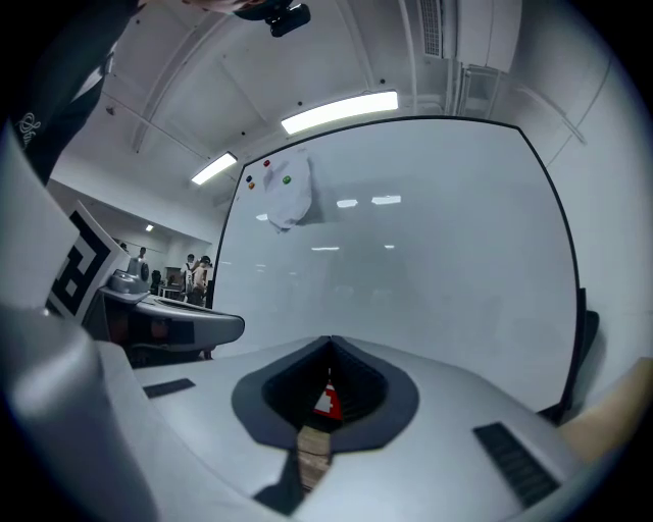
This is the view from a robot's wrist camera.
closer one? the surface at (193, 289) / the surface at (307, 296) the surface at (307, 296)
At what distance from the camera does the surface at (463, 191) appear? 11.2 inches
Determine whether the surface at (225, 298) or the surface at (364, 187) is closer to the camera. the surface at (364, 187)
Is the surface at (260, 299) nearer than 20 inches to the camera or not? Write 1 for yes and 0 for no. 1
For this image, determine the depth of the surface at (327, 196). 16.6 inches
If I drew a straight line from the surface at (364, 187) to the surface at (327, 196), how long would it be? 4.3 inches
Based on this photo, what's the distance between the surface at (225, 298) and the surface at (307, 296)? 13.9 inches
